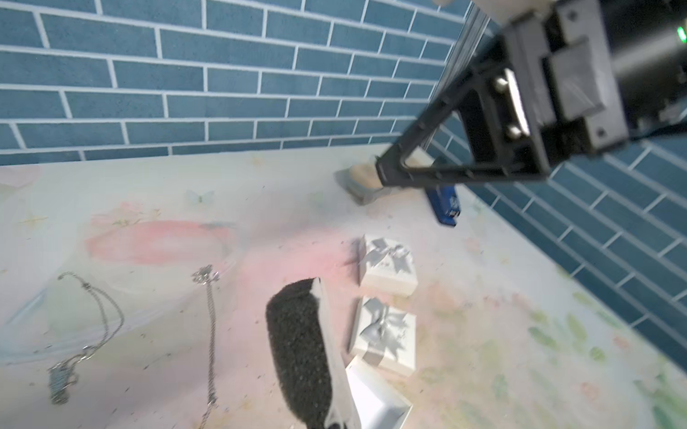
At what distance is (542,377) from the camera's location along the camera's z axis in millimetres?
406

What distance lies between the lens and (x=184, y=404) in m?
0.252

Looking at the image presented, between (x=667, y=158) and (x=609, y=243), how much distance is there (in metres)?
0.152

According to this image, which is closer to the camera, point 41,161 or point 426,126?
point 426,126

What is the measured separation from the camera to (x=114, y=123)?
1.537ft

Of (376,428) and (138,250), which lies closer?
(376,428)

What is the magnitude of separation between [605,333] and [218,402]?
0.618m

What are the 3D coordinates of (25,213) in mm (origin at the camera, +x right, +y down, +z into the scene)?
(-380, -2, 348)

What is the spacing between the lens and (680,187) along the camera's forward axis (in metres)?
0.533

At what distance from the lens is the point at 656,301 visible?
562mm

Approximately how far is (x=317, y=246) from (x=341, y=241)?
4.3cm

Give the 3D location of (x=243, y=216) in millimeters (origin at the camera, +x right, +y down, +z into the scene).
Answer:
(-152, 5, 455)

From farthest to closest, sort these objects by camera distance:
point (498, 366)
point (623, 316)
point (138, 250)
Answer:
1. point (623, 316)
2. point (498, 366)
3. point (138, 250)

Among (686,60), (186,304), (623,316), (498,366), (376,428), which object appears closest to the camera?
(686,60)

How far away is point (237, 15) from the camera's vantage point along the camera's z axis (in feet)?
1.616

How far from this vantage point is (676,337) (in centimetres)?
54.7

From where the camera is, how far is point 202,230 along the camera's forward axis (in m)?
0.410

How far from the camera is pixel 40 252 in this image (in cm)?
31.5

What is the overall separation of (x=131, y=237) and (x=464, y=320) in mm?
460

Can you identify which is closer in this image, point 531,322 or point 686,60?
point 686,60

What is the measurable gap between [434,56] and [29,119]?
0.779 metres

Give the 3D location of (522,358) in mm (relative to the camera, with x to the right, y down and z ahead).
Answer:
(248, 190, 418)

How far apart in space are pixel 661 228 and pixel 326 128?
640 mm
